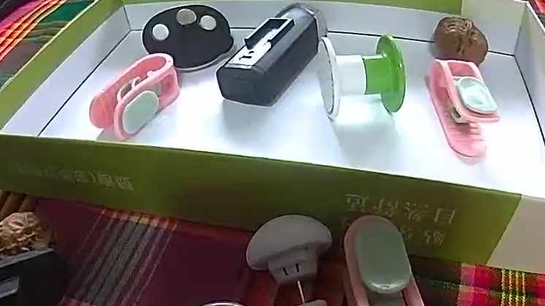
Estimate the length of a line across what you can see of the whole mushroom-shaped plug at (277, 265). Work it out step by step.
Real size ≈ 2.1 cm
Endpoints: (247, 262), (317, 269)
Size in pixels = √((317 - 247)² + (269 - 262)²) = 70 px
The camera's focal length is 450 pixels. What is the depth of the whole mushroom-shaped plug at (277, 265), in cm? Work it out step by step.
Depth = focal length × real size / size in pixels = 450 × 2.1 / 70 = 13.5 cm
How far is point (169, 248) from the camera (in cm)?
15.7
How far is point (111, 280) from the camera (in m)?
0.153
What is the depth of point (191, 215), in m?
0.156
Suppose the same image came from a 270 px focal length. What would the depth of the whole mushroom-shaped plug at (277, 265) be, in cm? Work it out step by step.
Depth = focal length × real size / size in pixels = 270 × 2.1 / 70 = 8.1 cm
